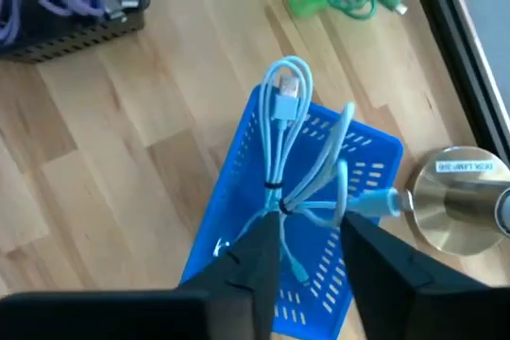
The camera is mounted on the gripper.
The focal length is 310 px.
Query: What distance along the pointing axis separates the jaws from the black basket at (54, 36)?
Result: 0.10 m
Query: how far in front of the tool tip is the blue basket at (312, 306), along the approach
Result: 0.09 m
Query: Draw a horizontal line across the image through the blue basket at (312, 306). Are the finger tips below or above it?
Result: Above
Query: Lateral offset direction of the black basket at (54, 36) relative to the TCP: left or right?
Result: Left
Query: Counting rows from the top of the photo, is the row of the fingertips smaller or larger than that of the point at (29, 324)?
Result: Smaller
